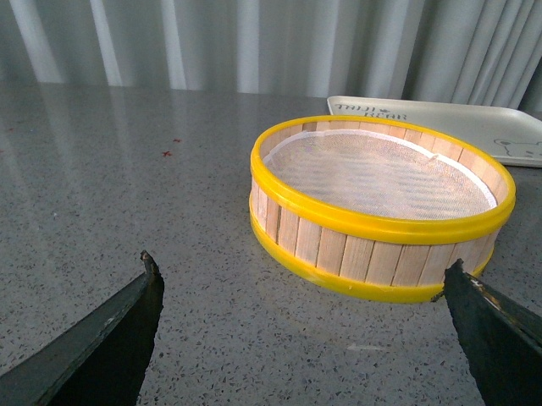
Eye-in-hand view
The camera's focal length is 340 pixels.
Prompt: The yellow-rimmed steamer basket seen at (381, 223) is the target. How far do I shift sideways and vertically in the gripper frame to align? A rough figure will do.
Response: Right 6 cm; down 4 cm

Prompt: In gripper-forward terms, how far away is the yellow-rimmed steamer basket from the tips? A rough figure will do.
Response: 10 cm

